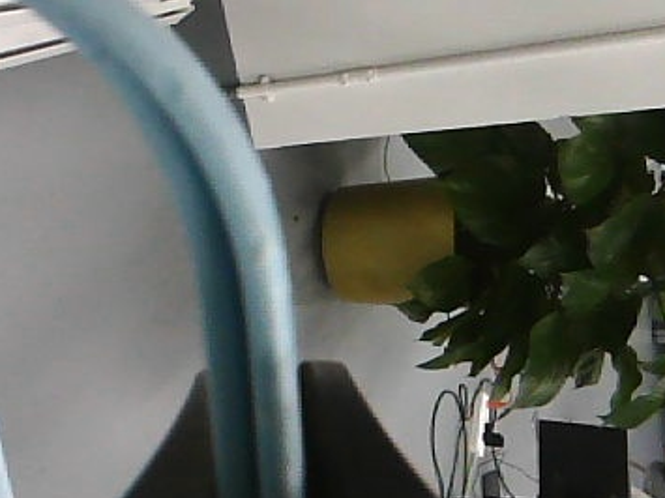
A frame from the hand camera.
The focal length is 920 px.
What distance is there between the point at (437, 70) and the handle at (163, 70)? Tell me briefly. The 3D distance between the point at (437, 70) and the handle at (163, 70) comes to 1.32 m.
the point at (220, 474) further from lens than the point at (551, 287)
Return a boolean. False
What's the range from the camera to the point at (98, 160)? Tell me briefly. The depth of the point at (98, 160) is 1.39 m.
